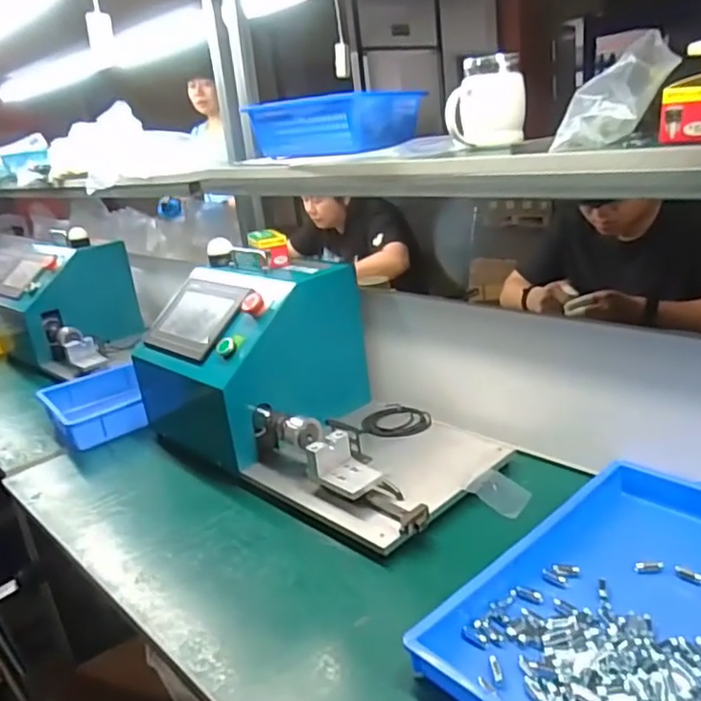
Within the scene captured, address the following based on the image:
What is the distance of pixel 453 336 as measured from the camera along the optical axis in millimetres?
1061

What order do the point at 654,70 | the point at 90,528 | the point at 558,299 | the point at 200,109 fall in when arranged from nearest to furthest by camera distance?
the point at 654,70, the point at 90,528, the point at 558,299, the point at 200,109

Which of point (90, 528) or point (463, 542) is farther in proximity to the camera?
point (90, 528)

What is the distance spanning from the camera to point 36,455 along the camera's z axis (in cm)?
118.2

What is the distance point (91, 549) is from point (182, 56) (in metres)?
2.095

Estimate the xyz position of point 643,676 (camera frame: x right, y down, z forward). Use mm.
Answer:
(261, 289, 562)

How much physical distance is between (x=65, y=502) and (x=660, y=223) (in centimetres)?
135.7

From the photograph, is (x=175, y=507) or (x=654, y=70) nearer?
(x=654, y=70)

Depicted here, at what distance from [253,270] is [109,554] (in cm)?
51.9

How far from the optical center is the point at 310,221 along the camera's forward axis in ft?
7.266

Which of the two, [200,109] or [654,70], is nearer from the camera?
[654,70]

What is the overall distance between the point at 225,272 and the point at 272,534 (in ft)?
1.624

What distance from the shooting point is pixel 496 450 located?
3.125 feet

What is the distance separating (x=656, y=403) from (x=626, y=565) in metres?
0.282

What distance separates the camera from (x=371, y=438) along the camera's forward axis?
3.350ft

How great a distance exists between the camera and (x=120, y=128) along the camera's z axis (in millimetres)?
1661

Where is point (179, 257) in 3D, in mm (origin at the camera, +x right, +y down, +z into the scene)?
(-514, -280, 1921)

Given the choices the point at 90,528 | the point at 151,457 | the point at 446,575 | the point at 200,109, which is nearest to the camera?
the point at 446,575

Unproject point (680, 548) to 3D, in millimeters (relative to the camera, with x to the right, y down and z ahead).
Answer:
(386, 231, 742)

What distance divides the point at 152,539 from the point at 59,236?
1.062 m

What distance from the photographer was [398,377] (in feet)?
3.648

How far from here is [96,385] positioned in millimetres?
1359

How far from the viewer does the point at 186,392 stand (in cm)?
116.5
